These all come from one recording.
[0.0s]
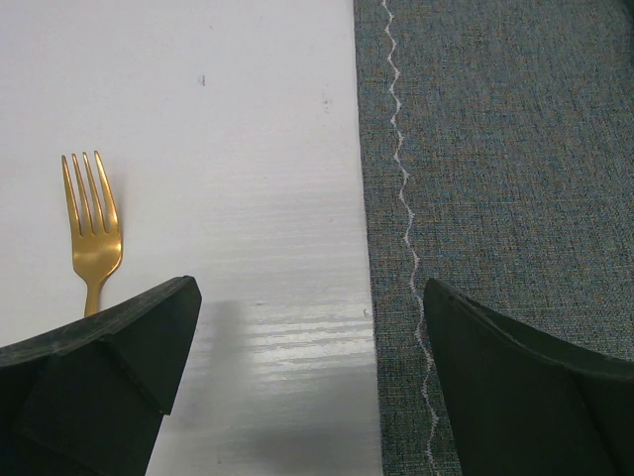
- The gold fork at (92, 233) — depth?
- Approximately 0.197 m
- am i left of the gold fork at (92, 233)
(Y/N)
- N
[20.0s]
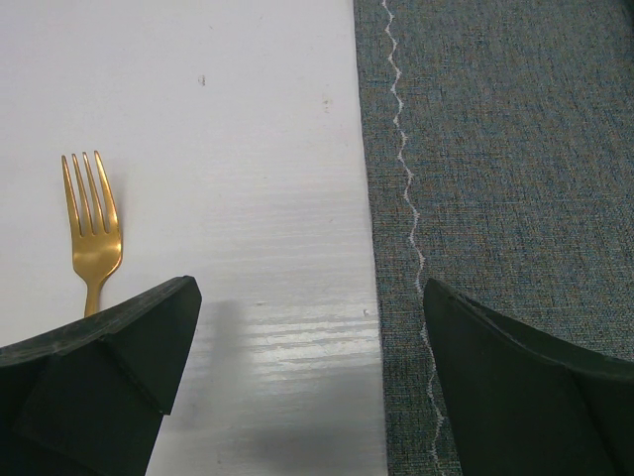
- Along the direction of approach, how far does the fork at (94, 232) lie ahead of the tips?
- Approximately 0.040 m
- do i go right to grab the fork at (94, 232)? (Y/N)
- N
